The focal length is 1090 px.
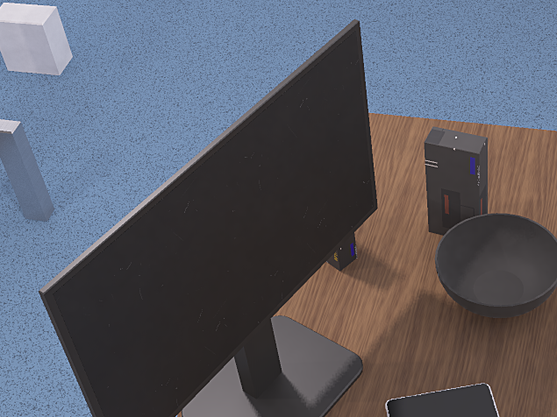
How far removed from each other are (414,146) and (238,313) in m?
0.598

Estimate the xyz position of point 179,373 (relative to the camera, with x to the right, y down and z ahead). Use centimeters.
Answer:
(-11.7, 19.4, 129.1)

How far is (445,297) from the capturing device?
1.578 metres

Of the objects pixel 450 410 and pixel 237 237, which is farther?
pixel 450 410

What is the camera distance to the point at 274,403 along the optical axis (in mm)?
1473

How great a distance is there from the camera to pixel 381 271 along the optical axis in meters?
1.631

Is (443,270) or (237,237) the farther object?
(443,270)

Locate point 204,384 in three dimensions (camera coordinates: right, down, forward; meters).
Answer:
(-0.090, 0.216, 1.345)

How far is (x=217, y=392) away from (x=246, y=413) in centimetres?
5.6

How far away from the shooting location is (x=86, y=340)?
3.712 ft

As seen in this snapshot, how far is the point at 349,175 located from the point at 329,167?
0.056 m

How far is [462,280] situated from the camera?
1584mm

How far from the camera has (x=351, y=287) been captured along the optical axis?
1615mm

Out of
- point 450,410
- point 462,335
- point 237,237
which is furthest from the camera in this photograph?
point 462,335

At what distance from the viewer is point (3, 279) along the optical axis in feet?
9.491

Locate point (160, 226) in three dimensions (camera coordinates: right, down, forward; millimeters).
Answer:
(-124, 19, 1157)

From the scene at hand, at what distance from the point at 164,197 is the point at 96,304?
13.0 cm

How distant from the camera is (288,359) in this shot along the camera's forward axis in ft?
4.997

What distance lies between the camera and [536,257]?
1.577 m

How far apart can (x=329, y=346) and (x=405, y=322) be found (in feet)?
0.383

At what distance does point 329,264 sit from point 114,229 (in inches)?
23.77

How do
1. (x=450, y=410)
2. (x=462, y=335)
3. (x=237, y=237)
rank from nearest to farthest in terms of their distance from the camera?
(x=237, y=237), (x=450, y=410), (x=462, y=335)
